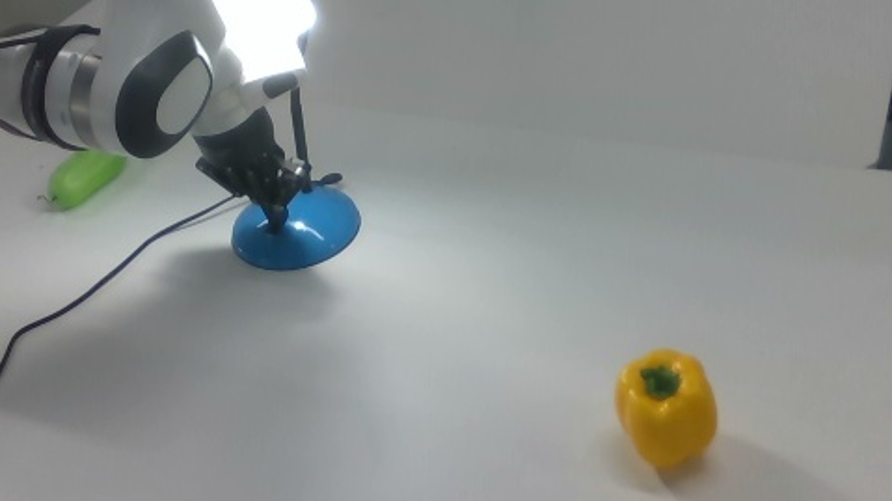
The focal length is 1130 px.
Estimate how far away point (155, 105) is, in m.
0.898
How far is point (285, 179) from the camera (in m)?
1.108
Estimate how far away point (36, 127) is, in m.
0.940
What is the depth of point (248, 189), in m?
1.139
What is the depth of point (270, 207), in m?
1.164
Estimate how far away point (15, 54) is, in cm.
92.7
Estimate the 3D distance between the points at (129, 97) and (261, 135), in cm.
20.2
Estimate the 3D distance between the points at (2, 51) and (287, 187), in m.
0.310
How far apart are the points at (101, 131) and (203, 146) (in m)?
0.170
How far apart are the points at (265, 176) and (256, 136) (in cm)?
6.2
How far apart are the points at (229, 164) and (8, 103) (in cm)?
22.2
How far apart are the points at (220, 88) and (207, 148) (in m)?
0.084
